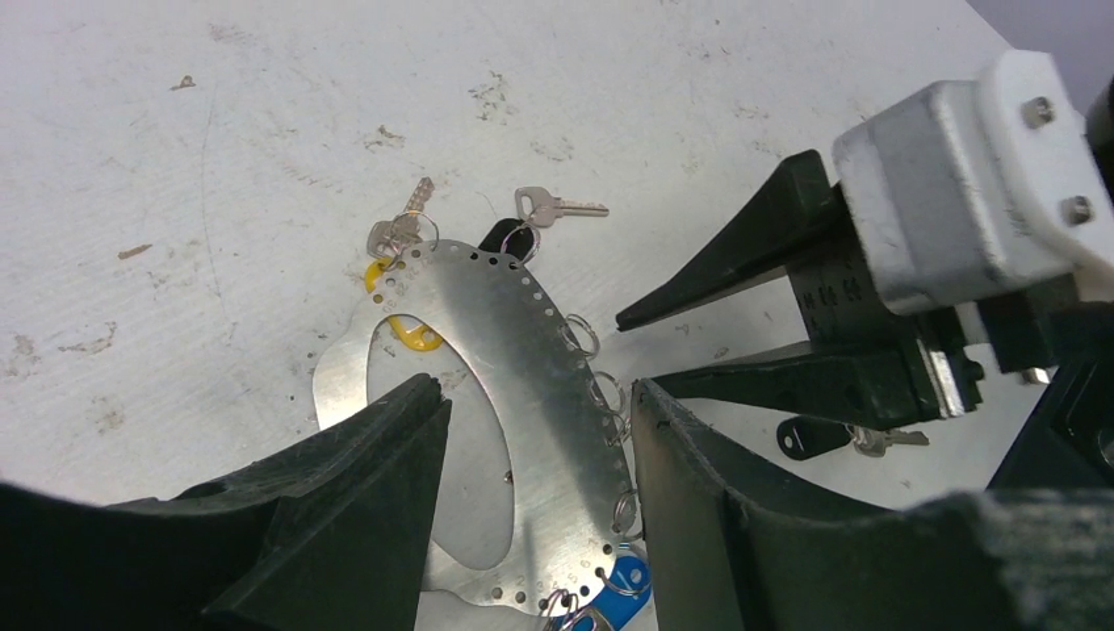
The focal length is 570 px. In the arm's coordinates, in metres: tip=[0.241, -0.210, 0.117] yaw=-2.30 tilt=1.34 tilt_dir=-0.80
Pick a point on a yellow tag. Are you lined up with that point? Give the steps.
Yellow tag: pixel (419, 338)
Spot straight below the gripper: (466, 464)
Gap right in the image ~ -0.026 m
Gap up in the image ~ 0.053 m
Image right, in the arm's axes = (cos(yaw), sin(yaw)) = (cos(-2.30), sin(-2.30)) = (-0.666, -0.746)
Image up, in the arm's axes = (-sin(yaw), cos(yaw)) = (0.746, -0.666)
Move = gap right * image right + gap up * image up = -0.026 * (-0.666, -0.746) + 0.053 * (0.746, -0.666) = (0.057, -0.016) m
Target = tip + move = (0.241, -0.210) + (0.057, -0.016) = (0.298, -0.226) m
Length of the move = sqrt(0.057**2 + (-0.016)**2) = 0.059 m
Lined up (within 0.02 m)? 0.059 >= 0.02, so no
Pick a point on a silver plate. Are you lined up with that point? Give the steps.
Silver plate: pixel (461, 288)
Spot straight below the gripper: (466, 464)
Gap right in the image ~ -0.010 m
Gap up in the image ~ 0.080 m
Image right, in the arm's axes = (cos(yaw), sin(yaw)) = (cos(-2.30), sin(-2.30)) = (-0.666, -0.746)
Image up, in the arm's axes = (-sin(yaw), cos(yaw)) = (0.746, -0.666)
Move = gap right * image right + gap up * image up = -0.010 * (-0.666, -0.746) + 0.080 * (0.746, -0.666) = (0.066, -0.046) m
Target = tip + move = (0.241, -0.210) + (0.066, -0.046) = (0.307, -0.256) m
Length of the move = sqrt(0.066**2 + (-0.046)**2) = 0.080 m
Lined up (within 0.02 m)? 0.080 >= 0.02, so no
